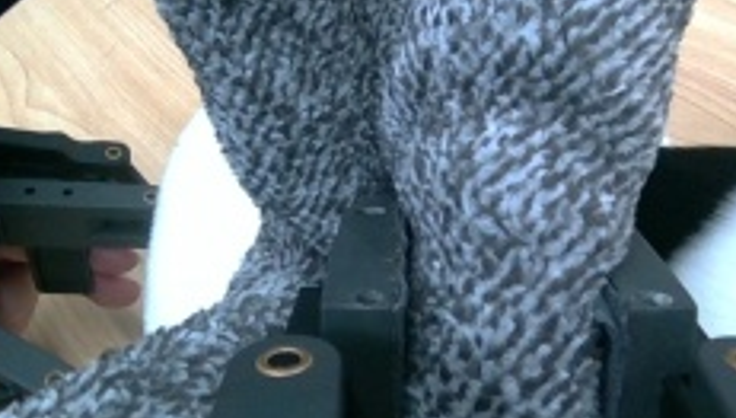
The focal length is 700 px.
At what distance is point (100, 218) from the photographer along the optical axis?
0.212 m

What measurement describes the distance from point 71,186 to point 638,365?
0.601 feet

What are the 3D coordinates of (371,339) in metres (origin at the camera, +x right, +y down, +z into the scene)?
(0.000, 0.014, 0.075)

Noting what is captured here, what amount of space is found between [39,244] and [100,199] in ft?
0.077

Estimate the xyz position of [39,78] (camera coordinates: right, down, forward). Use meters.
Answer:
(-0.179, -0.072, 0.393)

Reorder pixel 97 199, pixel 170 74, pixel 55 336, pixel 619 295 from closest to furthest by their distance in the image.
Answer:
pixel 619 295 < pixel 97 199 < pixel 55 336 < pixel 170 74

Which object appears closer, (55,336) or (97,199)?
(97,199)

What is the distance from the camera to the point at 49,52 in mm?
402

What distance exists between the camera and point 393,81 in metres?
0.090

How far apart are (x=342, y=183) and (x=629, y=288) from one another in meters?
0.045

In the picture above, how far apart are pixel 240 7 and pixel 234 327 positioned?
0.042 metres

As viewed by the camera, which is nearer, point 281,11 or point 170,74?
point 281,11

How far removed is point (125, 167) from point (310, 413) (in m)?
0.181

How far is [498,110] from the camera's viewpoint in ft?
0.262

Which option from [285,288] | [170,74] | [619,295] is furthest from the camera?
[170,74]

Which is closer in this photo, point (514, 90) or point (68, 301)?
point (514, 90)

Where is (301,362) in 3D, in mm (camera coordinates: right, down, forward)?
(-7, 16, 71)

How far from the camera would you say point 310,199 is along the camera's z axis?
0.102 meters

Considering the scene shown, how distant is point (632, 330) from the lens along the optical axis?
0.238ft

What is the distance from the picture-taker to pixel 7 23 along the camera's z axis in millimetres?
430

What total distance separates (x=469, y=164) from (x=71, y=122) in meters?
0.330

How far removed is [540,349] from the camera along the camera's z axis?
75 mm

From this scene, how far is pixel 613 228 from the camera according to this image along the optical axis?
0.079 meters
